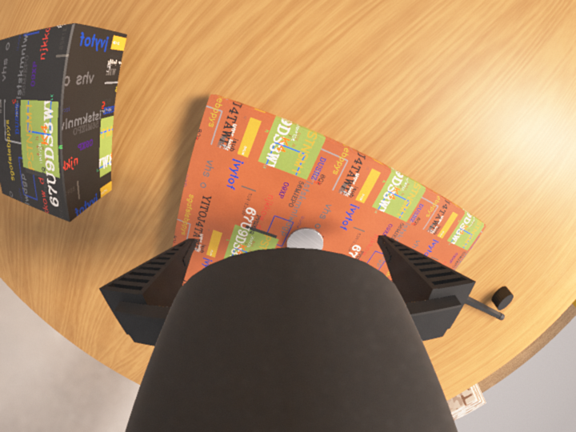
the pencil located at x=484, y=308 lateral offset from jaws: right by 19.6 centimetres
the coin located at x=305, y=238 forward separation from the gripper tips along the gripper's axis: 1.2 centimetres
the cap located at x=502, y=298 ahead of fingertips along the gripper's axis: 1.2 centimetres
required lateral move for the box located at x=58, y=116: left
the coin located at x=305, y=238 horizontal offset from tool tip: right by 1.0 centimetres
the book located at x=305, y=186 depth: 12.5 centimetres
